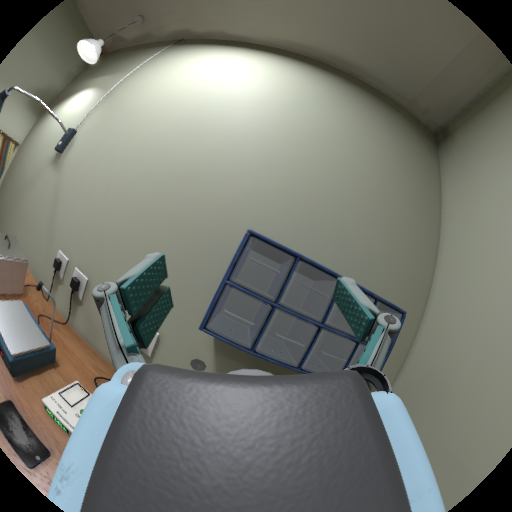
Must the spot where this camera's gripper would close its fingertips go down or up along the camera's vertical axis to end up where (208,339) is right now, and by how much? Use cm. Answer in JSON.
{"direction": "down", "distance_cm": 19.6}

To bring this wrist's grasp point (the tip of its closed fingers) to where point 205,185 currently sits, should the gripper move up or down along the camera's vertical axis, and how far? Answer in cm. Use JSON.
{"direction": "up", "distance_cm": 22.1}

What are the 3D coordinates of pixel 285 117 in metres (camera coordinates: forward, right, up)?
(0.555, 0.104, 0.490)

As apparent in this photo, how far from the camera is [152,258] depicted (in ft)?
0.362

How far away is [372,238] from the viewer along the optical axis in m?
0.514

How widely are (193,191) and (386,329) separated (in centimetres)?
53.9

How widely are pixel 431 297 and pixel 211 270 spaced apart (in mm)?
769

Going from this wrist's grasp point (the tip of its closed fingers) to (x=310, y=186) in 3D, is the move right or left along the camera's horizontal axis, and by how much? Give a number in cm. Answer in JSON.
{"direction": "right", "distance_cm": 16.2}

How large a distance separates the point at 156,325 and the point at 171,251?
411 mm

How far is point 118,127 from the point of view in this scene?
20.80 inches

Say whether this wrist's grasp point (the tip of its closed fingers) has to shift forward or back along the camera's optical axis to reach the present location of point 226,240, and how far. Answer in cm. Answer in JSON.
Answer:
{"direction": "forward", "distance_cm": 36.1}

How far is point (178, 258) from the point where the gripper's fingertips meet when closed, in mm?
404

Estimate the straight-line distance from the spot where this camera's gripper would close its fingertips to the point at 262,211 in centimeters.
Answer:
40.1

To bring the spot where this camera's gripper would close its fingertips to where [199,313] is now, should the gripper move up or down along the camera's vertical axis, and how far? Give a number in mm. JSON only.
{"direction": "down", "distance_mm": 127}

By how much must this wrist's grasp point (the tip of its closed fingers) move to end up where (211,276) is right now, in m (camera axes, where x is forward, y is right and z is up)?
(0.348, -0.110, -0.031)

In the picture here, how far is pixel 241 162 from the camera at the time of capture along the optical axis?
1.713 feet

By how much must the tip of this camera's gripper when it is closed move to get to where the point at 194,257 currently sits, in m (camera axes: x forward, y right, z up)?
(0.352, -0.157, 0.017)

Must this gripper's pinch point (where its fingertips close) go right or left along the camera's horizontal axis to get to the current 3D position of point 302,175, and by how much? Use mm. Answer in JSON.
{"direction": "right", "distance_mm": 141}

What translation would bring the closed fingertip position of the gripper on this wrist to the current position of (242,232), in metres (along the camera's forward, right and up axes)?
(0.365, -0.032, 0.082)

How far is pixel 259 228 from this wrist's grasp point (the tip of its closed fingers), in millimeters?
381
